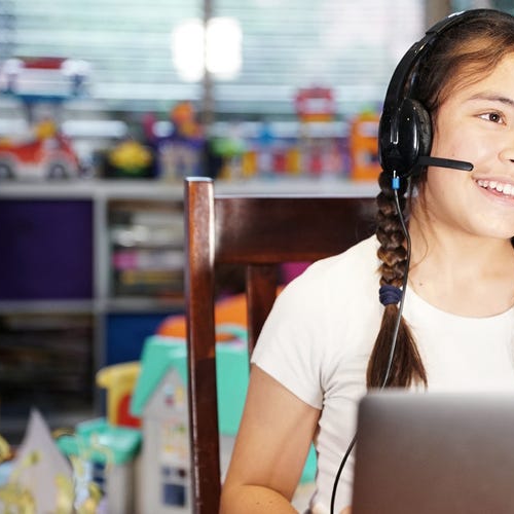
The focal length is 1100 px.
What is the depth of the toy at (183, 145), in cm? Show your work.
Edge pixels: (180, 101), (180, 180)
True span ≈ 26.9 cm
Span in pixels = 180 − 101 = 79 px
Distance from the camera = focal length × true span ÷ span in pixels = 1100 × 26.9 ÷ 79 = 374.6 cm
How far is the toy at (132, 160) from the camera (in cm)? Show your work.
Edge pixels: (105, 158), (153, 158)
True span ≈ 16.6 cm
Span in pixels = 153 − 105 = 48 px
Distance from the camera = focal length × true span ÷ span in pixels = 1100 × 16.6 ÷ 48 = 380.4 cm
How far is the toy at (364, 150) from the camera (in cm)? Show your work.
Edge pixels: (364, 110), (365, 182)
True span ≈ 25.2 cm
Span in pixels = √((365 − 364)² + (182 − 110)²) = 72 px
Distance from the camera = focal length × true span ÷ span in pixels = 1100 × 25.2 ÷ 72 = 385.0 cm
